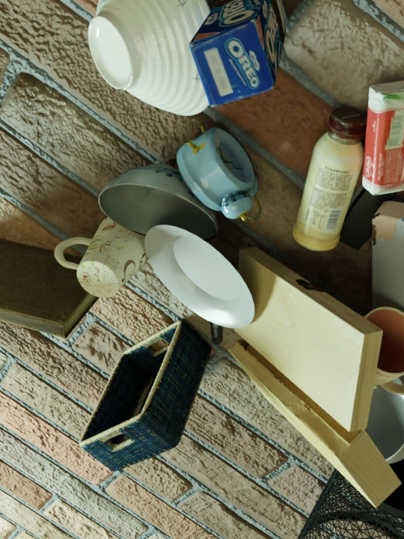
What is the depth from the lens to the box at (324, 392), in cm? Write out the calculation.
Opposite edges: (242, 250), (379, 504)
Physical size parallel to the image plane ~ 35.3 cm
Size in the image = sqrt((379 - 242)**2 + (504 - 250)**2) = 289 px
Focal length ~ 690 px
Depth = focal length * physical size / size in the image = 690 * 35.3 / 289 = 84.3 cm
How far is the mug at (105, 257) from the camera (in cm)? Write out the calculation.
Opposite edges: (143, 235), (86, 292)
Physical size parallel to the image plane ~ 10.6 cm
Size in the image = sqrt((143 - 86)**2 + (292 - 235)**2) = 81 px
Depth = focal length * physical size / size in the image = 690 * 10.6 / 81 = 90.3 cm
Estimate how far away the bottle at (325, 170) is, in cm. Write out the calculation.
Opposite edges: (351, 106), (314, 250)
Physical size parallel to the image plane ~ 16.6 cm
Size in the image = sqrt((351 - 314)**2 + (250 - 106)**2) = 149 px
Depth = focal length * physical size / size in the image = 690 * 16.6 / 149 = 76.9 cm
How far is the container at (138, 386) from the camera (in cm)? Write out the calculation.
Opposite edges: (187, 323), (113, 470)
Physical size parallel to the image plane ~ 23.5 cm
Size in the image = sqrt((187 - 113)**2 + (470 - 323)**2) = 165 px
Depth = focal length * physical size / size in the image = 690 * 23.5 / 165 = 98.3 cm
